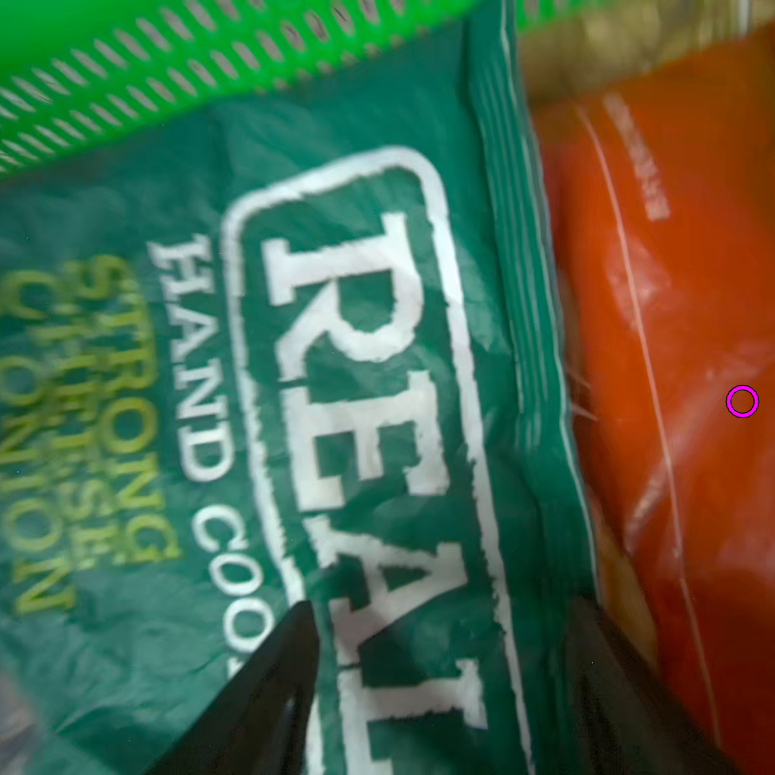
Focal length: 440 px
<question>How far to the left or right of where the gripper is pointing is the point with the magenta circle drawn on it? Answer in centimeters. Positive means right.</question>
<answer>5.8</answer>
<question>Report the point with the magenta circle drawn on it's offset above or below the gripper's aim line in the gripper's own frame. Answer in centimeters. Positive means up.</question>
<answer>4.6</answer>
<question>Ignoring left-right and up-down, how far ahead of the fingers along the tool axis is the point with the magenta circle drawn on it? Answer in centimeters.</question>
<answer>1.3</answer>
